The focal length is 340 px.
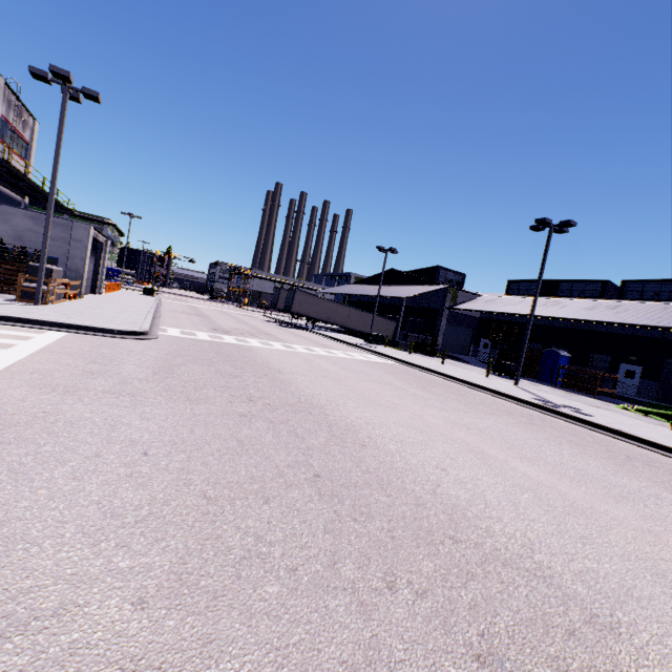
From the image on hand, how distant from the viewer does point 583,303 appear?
30484mm

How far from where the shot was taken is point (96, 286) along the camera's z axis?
2838 cm

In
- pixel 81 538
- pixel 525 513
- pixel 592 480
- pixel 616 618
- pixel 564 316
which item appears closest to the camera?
pixel 81 538

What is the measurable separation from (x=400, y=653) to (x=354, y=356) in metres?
19.4

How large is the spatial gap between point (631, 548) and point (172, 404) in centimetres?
793

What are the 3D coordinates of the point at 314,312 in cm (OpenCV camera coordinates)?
(-260, -286, 4066)

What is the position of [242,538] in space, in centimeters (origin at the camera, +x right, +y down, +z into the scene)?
(-96, 207, 344)

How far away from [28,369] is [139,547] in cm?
661

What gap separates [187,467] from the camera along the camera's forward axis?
4578 mm

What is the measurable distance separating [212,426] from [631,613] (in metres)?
6.03

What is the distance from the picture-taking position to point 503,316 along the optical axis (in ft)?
128

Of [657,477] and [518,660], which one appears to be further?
[657,477]

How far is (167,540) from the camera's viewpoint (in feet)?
10.6

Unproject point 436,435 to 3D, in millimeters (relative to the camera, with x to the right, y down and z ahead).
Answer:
(2457, 2432, 8234)

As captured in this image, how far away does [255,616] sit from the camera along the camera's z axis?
2.62 meters

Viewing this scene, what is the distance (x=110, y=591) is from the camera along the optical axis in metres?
2.59

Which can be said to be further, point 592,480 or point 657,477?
point 657,477

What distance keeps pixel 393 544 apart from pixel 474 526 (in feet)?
4.58

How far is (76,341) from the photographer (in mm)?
10805

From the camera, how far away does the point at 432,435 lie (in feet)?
26.8

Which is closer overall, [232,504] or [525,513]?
[232,504]

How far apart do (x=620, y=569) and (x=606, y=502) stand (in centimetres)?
245

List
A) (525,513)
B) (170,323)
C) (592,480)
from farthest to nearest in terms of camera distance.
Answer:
(170,323)
(592,480)
(525,513)
